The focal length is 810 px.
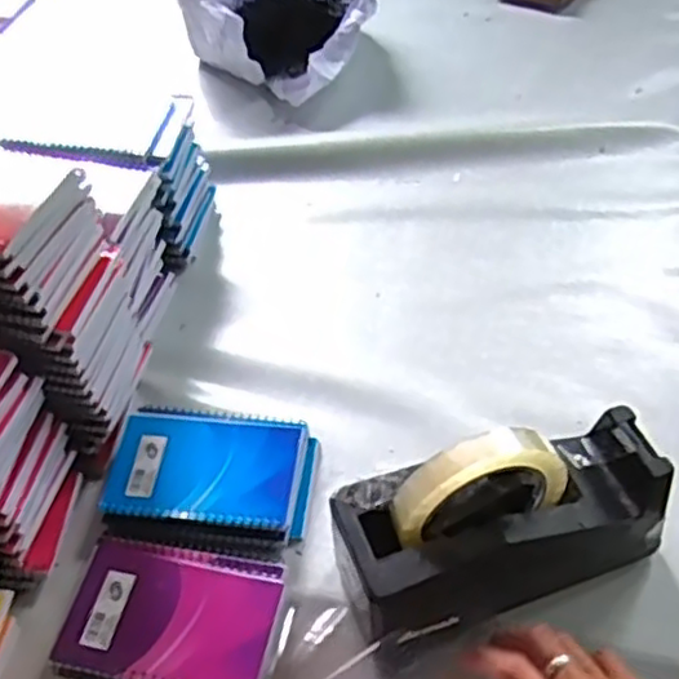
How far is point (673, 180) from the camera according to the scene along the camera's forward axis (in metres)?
0.782

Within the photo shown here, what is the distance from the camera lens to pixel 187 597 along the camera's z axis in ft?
1.698

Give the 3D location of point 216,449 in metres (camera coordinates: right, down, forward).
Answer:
(-0.090, 0.080, 0.586)

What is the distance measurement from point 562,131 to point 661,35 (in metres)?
0.219

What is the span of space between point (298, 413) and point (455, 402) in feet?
0.397

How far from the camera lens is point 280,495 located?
0.561 metres

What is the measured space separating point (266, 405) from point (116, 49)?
645 millimetres

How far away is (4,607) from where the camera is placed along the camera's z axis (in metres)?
0.516

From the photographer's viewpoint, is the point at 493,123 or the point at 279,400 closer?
the point at 279,400

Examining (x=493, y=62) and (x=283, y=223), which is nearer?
(x=283, y=223)

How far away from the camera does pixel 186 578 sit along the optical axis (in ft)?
1.723

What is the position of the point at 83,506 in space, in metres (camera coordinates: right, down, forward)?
(-0.189, 0.123, 0.591)

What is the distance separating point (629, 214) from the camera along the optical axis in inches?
30.01

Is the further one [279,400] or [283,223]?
[283,223]

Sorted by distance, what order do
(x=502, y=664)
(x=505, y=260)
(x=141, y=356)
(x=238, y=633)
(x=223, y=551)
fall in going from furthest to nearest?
(x=505, y=260)
(x=141, y=356)
(x=223, y=551)
(x=238, y=633)
(x=502, y=664)

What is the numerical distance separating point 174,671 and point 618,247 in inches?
20.03

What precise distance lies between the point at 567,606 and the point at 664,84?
1.983 feet

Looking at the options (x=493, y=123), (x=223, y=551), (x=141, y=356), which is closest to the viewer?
(x=223, y=551)

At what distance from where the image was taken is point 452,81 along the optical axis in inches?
36.11

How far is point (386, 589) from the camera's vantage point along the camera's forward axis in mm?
439

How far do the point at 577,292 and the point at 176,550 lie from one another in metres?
0.393

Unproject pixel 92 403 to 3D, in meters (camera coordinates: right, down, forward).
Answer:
(-0.172, 0.045, 0.563)

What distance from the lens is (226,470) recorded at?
57.3 cm
